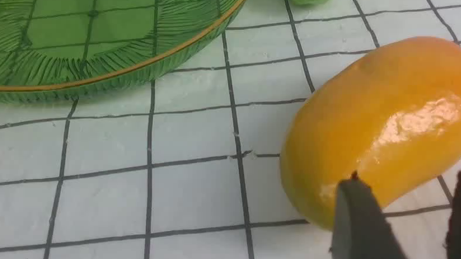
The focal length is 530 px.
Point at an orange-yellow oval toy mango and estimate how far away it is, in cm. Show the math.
Position in the image: (388, 123)
Edge pixels: (346, 68), (415, 187)
Apparent size = √((415 - 346)² + (187 - 68)²) = 138 px
Real size ≈ 6.2 cm
Distance from the camera = focal length × real size / apparent size = 530 × 6.2 / 138 = 23.8 cm
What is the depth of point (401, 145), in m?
0.220
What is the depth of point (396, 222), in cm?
24.6
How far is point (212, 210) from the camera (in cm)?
26.1
